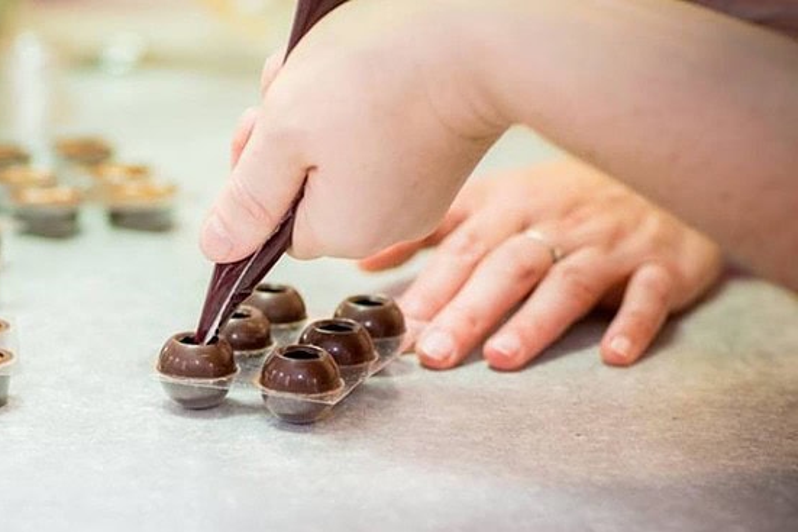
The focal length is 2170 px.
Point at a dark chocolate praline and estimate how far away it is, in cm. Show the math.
Pixel: (300, 383)
Edges: (259, 384), (342, 380)
Span in pixels = sqrt((342 - 259)^2 + (384 - 380)^2) = 83 px
Real span: about 2.6 cm
Depth = focal length * real span / span in pixels = 2170 * 2.6 / 83 = 68.0 cm
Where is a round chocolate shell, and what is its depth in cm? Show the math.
Pixel: (341, 341)
Edges: (304, 329), (375, 355)
Span in pixels = sqrt((375 - 304)^2 + (355 - 329)^2) = 76 px
Real span: about 2.4 cm
Depth = focal length * real span / span in pixels = 2170 * 2.4 / 76 = 68.5 cm
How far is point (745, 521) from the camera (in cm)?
61.7
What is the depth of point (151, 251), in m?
0.87
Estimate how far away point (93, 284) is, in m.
0.82
